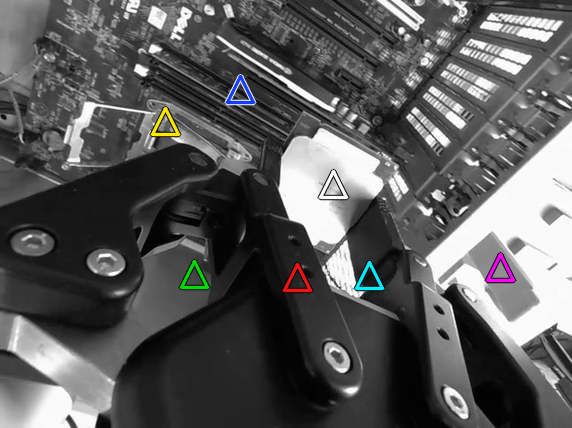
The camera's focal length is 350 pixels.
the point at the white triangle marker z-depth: 144 mm.
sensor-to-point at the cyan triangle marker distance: 132 mm.
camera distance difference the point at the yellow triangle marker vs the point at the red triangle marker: 235 mm.
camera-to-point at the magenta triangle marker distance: 305 mm.
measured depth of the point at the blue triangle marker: 299 mm.
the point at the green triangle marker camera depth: 359 mm.
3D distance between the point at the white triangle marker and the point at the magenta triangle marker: 240 mm.
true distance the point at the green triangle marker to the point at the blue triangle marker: 186 mm.
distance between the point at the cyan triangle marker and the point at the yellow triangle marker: 251 mm.
